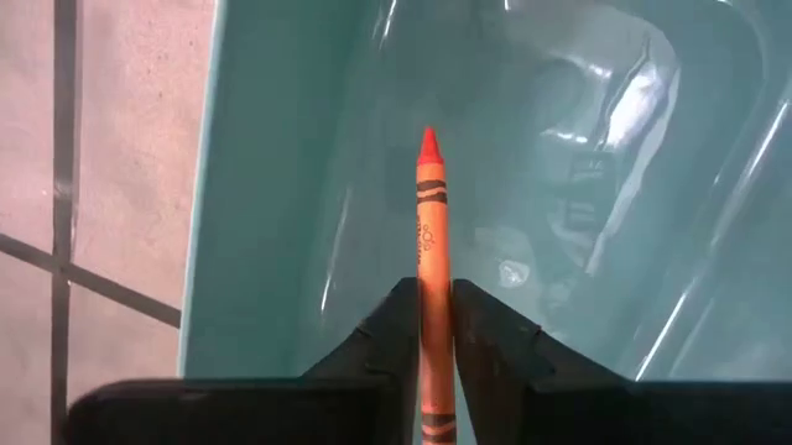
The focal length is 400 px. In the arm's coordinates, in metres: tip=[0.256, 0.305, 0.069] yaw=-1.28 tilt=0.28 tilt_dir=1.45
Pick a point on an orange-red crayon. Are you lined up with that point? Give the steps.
Orange-red crayon: at (428, 267)
Going straight down, the gripper lands at: (463, 236)
Gap right in the image ≈ -0.002 m
Gap up in the image ≈ 0.009 m, ignoring height (the point only appears below the landing spot because of the viewpoint)
Image right, in the arm's axes = (cos(yaw), sin(yaw)) = (cos(-1.28), sin(-1.28)) = (0.287, -0.958)
Image up, in the arm's axes = (-sin(yaw), cos(yaw)) = (0.958, 0.287)
Move = gap right × image right + gap up × image up = -0.002 × (0.287, -0.958) + 0.009 × (0.958, 0.287) = (0.008, 0.004) m
Goal = tip + move = (0.256, 0.305) + (0.008, 0.004) = (0.264, 0.309) m
Length of the move = √(0.008² + 0.004²) = 0.009 m
Lined up (within 0.02 m)? 0.009 < 0.02, so yes
